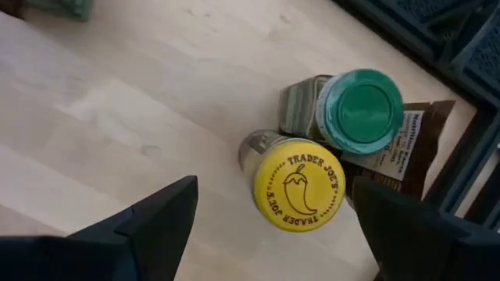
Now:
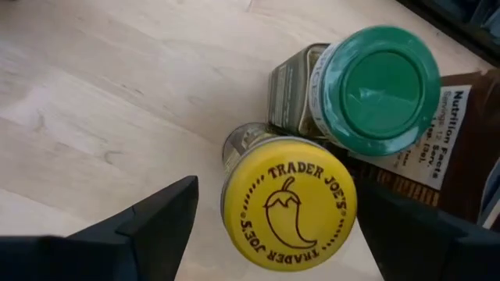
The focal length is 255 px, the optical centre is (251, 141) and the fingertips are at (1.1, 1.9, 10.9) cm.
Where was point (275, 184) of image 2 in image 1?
[292, 168]
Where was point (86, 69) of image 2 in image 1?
[134, 78]
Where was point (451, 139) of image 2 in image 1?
[411, 146]
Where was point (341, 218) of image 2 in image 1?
[334, 195]
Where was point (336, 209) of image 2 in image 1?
[331, 188]
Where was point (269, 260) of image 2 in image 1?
[284, 221]
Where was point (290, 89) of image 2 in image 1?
[300, 105]
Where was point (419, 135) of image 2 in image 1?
[389, 141]
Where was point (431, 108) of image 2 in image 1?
[397, 124]
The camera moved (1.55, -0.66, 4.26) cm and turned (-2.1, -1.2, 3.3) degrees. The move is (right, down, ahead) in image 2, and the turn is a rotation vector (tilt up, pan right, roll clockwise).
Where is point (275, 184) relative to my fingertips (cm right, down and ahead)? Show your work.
In image 1: (292, 168)
Lens distortion: small
Corrected for the turn = (292, 168) rotated by (2.1, 1.2, -3.3) degrees = (299, 156)
Parallax in y = 156 − 184 = -28 px
Pixels from centre = 156 − 141 = 15 px
Depth = (focal length × move down − pixels from centre × move ahead) / parallax = (255 × (-0.66) − 15 × 4.26) / (-28) = (-168.3 − 63.9) / (-28) = -232.2 / (-28) = 8.3 cm
Right of the camera = (x − centre x) × depth / focal length = (275 − 251) × 8.3 / 255 = 0.8 cm
Down from the camera = (y − centre y) × depth / focal length = (184 − 141) × 8.3 / 255 = 1.4 cm
From the fingertips = (right, down, depth) − fingertips = (0.8, 1.4, 8.3) − (1.1, 1.9, 10.9) = (-0.3, -0.5, -2.6) cm
Would the fingertips close on that exact spot? maybe
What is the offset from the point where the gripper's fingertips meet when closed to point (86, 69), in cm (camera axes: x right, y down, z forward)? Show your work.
In image 1: (134, 78)
Lens distortion: small
Corrected for the turn = (134, 78) rotated by (2.1, 1.2, -3.3) degrees = (136, 75)
Parallax in x = 136 − 86 = 50 px
Pixels from centre = 136 − 251 = -115 px
Depth = (focal length × move right − pixels from centre × move ahead) / parallax = (255 × 1.55 − (-115) × 4.26) / 50 = (395.25 − (-489.9)) / 50 = 885.15 / 50 = 17.7 cm
Right of the camera = (x − centre x) × depth / focal length = (86 − 251) × 17.7 / 255 = -11.5 cm
Down from the camera = (y − centre y) × depth / focal length = (69 − 141) × 17.7 / 255 = -5.0 cm
From the fingertips = (right, down, depth) − fingertips = (-11.5, -5.0, 17.7) − (1.1, 1.9, 10.9) = (-12.6, -6.9, 6.8) cm
Would the fingertips close on that exact spot? no
